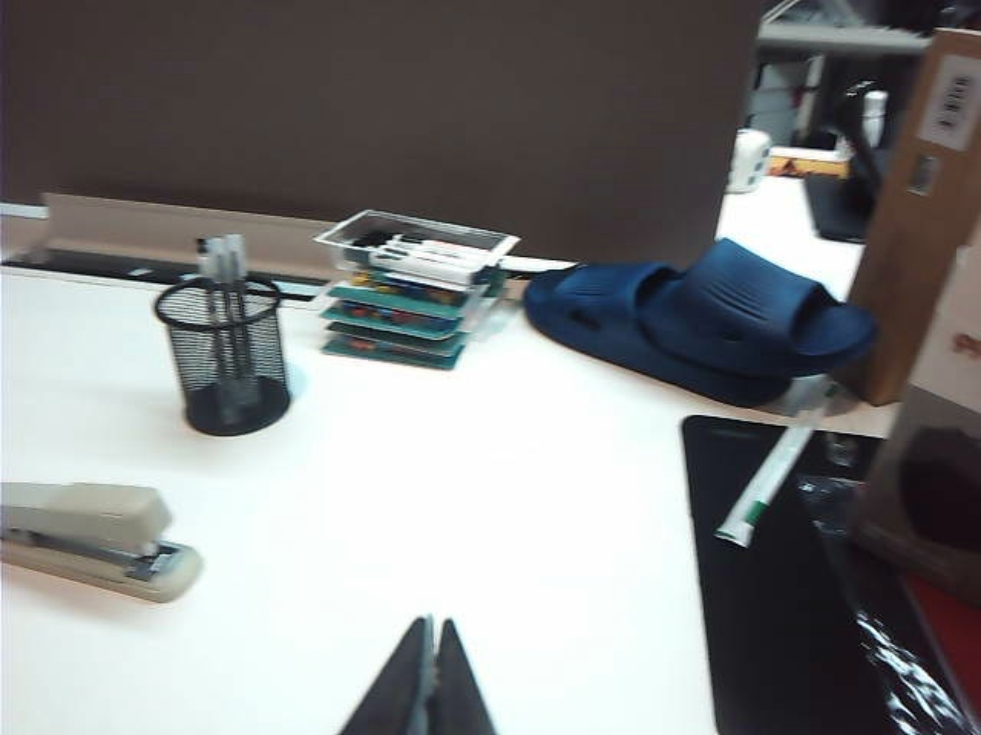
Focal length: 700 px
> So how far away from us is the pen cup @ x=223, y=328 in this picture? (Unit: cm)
Roughly 49.6 cm.
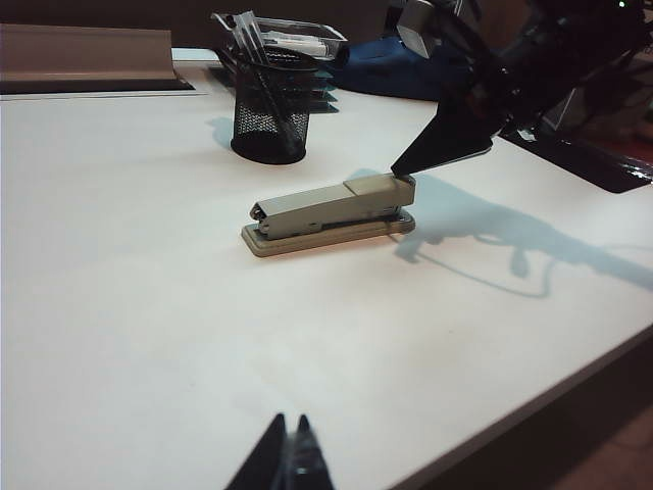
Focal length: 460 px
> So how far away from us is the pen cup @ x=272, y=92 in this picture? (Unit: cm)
Roughly 45.8 cm.
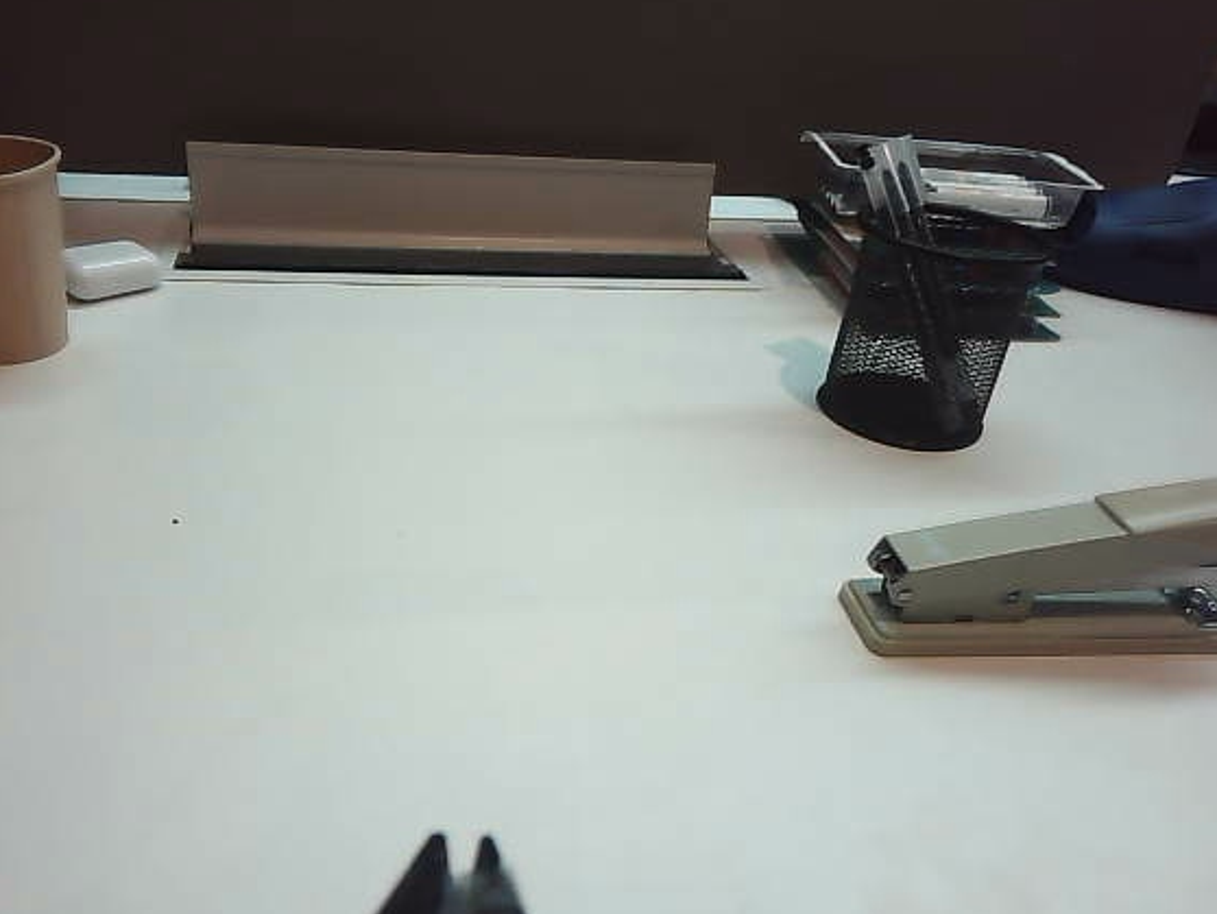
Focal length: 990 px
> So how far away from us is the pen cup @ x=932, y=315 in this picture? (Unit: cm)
Roughly 46.3 cm.
